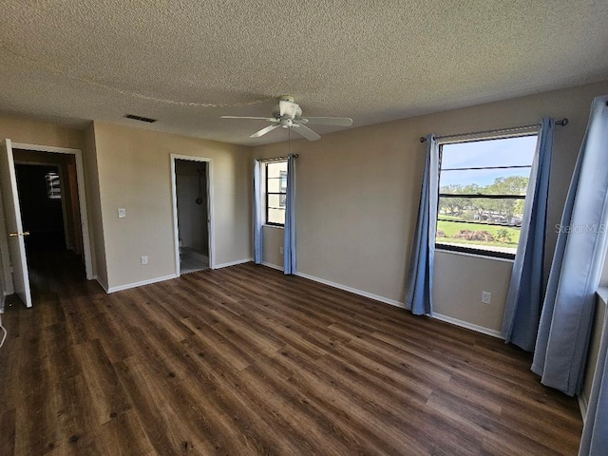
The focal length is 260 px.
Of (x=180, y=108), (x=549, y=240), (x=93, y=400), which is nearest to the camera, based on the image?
(x=93, y=400)

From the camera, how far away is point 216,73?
6.66 feet

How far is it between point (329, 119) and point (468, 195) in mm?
1818

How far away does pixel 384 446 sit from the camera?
154cm

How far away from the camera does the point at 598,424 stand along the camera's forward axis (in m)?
1.11

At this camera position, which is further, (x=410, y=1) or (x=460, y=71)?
(x=460, y=71)

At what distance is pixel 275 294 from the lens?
3820mm

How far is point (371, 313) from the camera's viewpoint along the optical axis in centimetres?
327

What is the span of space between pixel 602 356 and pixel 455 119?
2.45m

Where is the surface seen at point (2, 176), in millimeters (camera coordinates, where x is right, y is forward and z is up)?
(-3892, 3330, 668)

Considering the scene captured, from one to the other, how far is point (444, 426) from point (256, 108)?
318 centimetres

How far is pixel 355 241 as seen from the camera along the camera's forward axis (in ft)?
12.5

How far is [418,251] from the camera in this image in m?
3.09

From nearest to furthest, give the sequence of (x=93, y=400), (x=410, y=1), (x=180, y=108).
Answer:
(x=410, y=1) < (x=93, y=400) < (x=180, y=108)

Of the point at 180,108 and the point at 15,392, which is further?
the point at 180,108

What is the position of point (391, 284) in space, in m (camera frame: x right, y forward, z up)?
(1.19, 3.49, -0.76)

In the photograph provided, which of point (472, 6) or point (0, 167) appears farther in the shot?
point (0, 167)

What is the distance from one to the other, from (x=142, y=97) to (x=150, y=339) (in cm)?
242

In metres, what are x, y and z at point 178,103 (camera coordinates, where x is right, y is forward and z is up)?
(-1.32, 2.70, 1.31)

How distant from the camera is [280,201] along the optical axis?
518 centimetres

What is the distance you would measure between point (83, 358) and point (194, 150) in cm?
330

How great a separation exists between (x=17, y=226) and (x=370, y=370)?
4220mm

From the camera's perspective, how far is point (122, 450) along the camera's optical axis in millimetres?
1484
